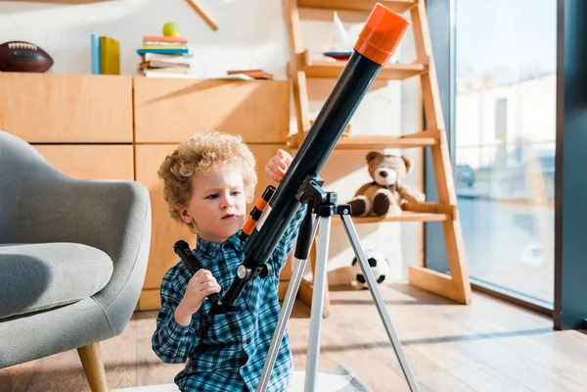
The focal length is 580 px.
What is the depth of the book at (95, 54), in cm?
248.7
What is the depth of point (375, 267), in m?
2.701
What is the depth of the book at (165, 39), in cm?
249.8
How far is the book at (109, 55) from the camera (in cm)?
249.8
